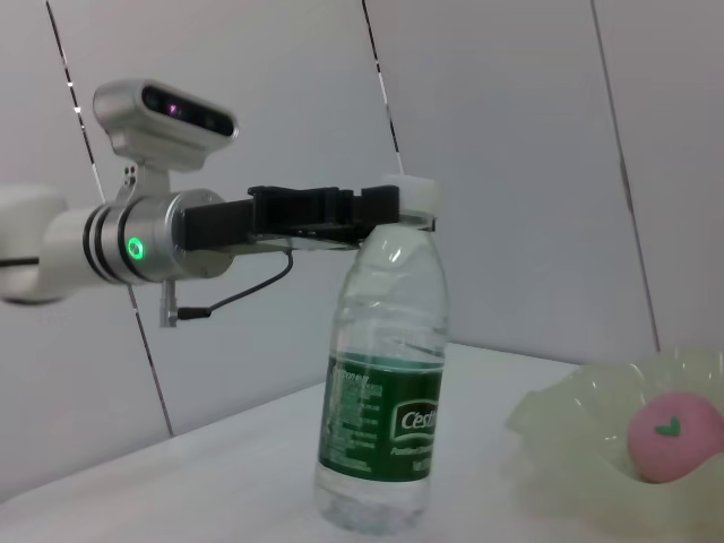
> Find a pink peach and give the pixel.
675,437
